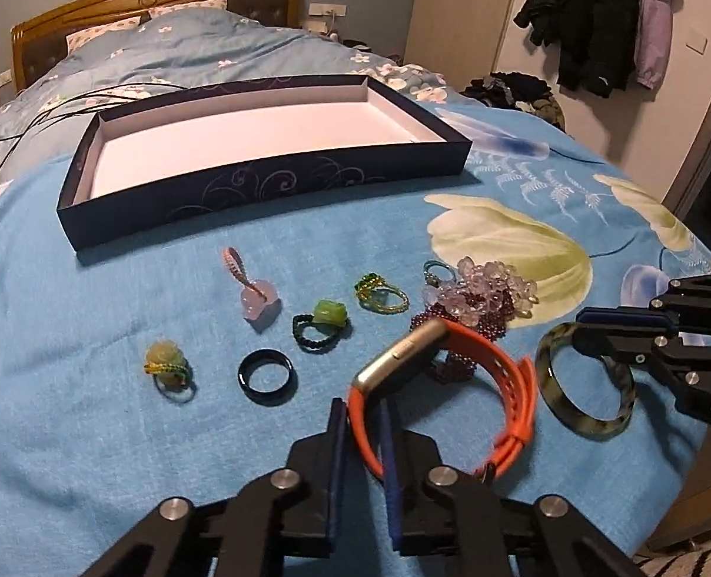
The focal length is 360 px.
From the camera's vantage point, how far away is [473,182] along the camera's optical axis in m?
0.279

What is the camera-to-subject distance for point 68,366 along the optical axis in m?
0.123

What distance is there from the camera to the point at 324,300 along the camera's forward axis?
160 mm

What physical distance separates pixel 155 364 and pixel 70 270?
105 millimetres

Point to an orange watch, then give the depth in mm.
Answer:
[483,370], 151 mm

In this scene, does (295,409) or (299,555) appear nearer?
(299,555)

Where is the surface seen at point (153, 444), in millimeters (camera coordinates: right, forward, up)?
(-75, 109, -56)

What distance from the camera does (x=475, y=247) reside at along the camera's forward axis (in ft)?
0.703

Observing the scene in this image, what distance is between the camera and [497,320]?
17.0 cm

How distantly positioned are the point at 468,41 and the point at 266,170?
2259 mm

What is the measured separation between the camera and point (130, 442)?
0.107 metres

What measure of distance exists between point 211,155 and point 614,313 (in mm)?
293

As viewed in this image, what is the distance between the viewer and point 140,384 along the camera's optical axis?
0.125 m

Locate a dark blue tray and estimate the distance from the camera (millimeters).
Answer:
(265,184), 214 millimeters

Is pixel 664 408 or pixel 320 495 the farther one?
pixel 664 408

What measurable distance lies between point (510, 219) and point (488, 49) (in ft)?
6.772

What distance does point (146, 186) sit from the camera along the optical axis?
0.569 feet

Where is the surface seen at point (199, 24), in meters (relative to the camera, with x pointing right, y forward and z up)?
(-0.746, 1.275, 1.286)

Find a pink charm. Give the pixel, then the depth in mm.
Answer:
(259, 302), 162 mm

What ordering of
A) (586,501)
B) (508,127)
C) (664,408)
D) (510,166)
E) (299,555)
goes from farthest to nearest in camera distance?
(508,127)
(510,166)
(664,408)
(586,501)
(299,555)
